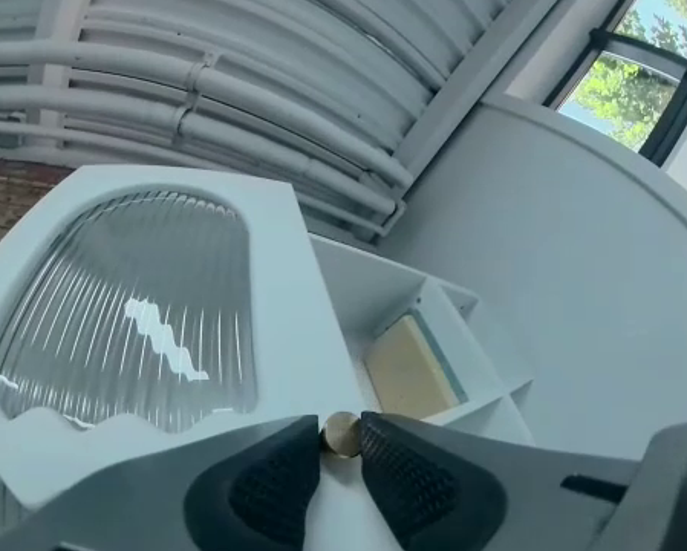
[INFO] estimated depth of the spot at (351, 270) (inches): 19.3
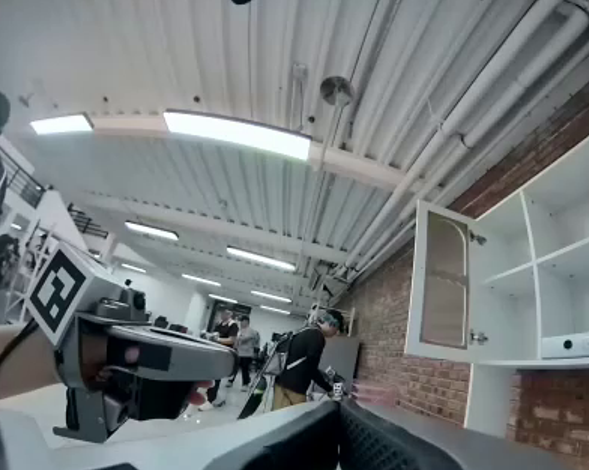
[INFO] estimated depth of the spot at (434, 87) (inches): 52.0
